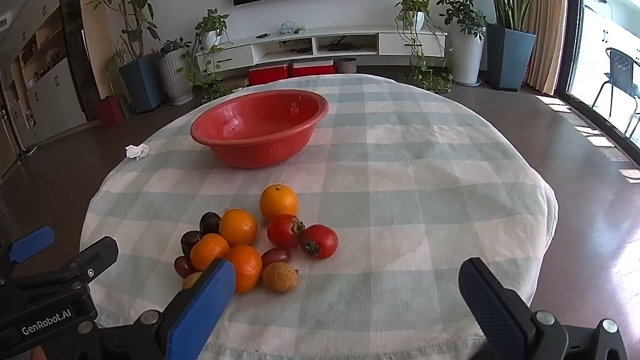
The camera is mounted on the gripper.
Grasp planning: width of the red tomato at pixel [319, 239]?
1.2 inches
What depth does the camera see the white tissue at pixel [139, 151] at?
15.2 inches
